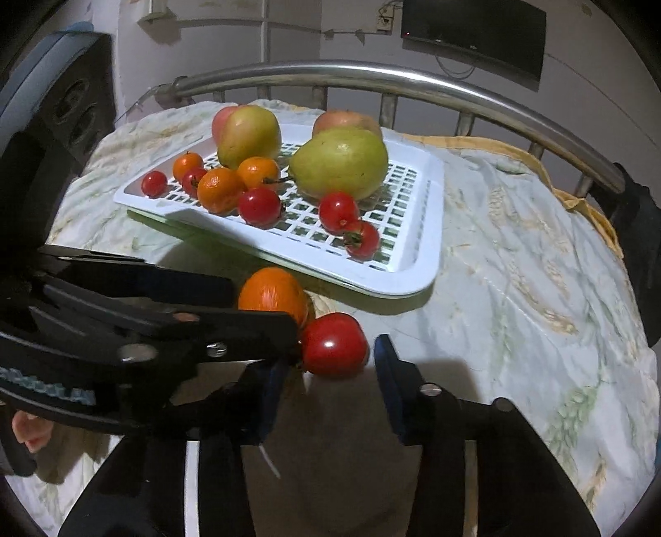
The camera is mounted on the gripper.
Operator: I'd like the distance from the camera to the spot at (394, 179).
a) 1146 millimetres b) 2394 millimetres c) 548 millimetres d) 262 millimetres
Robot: d) 262 millimetres
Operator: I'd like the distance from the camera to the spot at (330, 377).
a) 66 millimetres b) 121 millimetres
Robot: b) 121 millimetres
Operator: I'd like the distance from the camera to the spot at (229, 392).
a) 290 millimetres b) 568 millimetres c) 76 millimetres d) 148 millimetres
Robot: c) 76 millimetres
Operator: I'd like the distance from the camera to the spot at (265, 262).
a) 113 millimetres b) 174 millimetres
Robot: b) 174 millimetres
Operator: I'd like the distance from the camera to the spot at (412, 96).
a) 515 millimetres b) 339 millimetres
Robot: b) 339 millimetres
